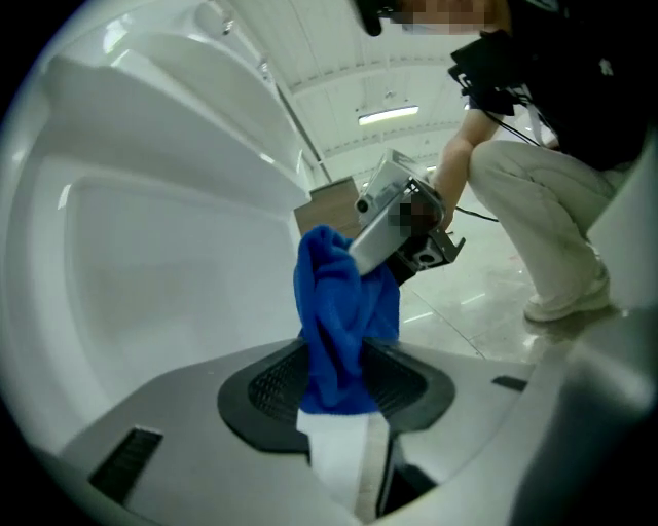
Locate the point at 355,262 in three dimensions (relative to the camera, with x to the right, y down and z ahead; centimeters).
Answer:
(1.8, 0.0, 11.5)

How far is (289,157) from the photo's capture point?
0.533 feet

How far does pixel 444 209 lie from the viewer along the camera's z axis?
145 mm

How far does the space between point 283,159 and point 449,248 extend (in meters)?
0.221

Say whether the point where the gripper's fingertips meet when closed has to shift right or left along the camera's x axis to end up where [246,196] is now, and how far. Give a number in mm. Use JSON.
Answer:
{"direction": "left", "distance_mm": 99}

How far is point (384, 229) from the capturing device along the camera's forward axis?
0.408ft

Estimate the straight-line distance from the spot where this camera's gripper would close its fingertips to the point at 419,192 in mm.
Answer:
158

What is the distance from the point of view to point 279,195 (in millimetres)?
186

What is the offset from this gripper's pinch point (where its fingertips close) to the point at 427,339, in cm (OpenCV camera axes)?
(25.7, 16.2, 25.3)

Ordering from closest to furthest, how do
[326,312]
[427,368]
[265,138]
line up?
[427,368] → [326,312] → [265,138]

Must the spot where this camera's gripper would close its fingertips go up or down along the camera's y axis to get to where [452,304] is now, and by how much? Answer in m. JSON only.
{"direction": "down", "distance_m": 0.109}

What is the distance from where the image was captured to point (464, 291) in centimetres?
55.3

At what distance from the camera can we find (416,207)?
0.143m

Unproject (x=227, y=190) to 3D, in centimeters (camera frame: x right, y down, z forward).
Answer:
(-9.8, -6.8, 12.4)

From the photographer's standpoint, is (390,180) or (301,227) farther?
(301,227)

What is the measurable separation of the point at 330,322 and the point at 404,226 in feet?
0.341

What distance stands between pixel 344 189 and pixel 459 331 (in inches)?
34.13

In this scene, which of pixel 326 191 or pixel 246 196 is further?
pixel 326 191

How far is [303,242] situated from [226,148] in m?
0.099

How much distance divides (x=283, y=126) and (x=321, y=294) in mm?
169

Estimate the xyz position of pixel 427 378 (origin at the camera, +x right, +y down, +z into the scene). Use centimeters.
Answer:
(3.8, 4.6, 4.7)

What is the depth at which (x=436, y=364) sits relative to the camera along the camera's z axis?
55 mm

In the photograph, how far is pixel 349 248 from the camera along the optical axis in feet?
0.399

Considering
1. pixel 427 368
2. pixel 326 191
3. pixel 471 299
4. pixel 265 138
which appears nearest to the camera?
pixel 427 368

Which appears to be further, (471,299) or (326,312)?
(471,299)

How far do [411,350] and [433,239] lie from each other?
5.31 inches

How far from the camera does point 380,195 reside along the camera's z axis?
0.183m
